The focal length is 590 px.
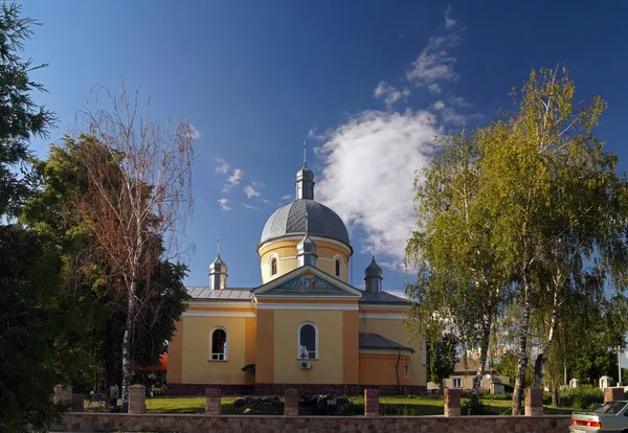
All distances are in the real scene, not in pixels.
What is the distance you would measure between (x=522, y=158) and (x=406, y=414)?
9.06 metres

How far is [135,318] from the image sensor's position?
1964 cm

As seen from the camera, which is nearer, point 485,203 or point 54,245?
point 54,245

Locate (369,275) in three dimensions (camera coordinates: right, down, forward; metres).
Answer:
(3.49, 3.69, 37.06)

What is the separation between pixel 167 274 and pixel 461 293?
11172 millimetres

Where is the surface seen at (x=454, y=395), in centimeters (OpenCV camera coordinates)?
(428, 546, 1809)

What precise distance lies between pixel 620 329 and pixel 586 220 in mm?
3824

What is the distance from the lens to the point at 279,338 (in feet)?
97.9

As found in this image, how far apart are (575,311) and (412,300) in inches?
217

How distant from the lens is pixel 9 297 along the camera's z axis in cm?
997

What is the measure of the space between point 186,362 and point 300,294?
784 centimetres

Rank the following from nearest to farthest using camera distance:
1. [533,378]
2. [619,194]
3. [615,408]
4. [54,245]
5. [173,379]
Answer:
[54,245] < [615,408] < [619,194] < [533,378] < [173,379]

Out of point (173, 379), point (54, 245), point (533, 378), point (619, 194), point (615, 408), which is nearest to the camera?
point (54, 245)

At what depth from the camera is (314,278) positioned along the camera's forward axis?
3031 cm

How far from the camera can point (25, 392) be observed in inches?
371

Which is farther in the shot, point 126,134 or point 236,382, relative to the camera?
point 236,382

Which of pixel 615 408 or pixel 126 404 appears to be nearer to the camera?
pixel 615 408

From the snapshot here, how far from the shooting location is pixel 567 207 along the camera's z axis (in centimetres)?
1838

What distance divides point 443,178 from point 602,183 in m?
5.54

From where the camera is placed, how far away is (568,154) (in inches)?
755

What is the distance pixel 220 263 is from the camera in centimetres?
3809

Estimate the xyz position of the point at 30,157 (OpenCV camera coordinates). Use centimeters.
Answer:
(-511, -107, 1073)

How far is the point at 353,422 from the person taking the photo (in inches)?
684
